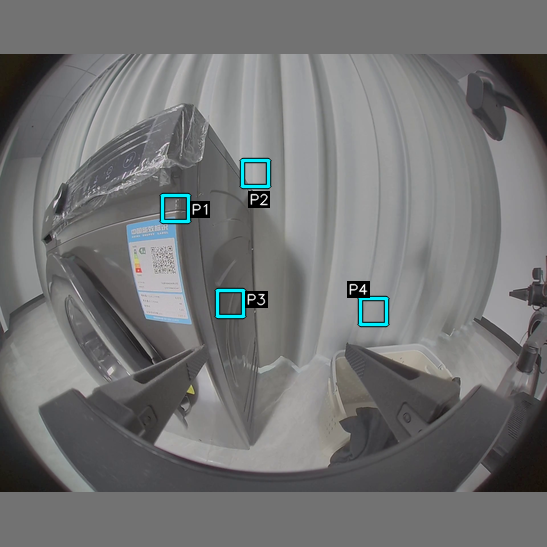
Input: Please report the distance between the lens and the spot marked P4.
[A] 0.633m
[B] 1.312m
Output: A
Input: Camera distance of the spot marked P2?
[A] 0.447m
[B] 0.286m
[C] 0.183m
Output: A
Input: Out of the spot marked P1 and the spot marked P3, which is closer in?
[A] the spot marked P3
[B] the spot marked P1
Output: B
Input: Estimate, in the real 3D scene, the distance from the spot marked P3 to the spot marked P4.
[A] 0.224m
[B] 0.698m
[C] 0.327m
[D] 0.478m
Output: B
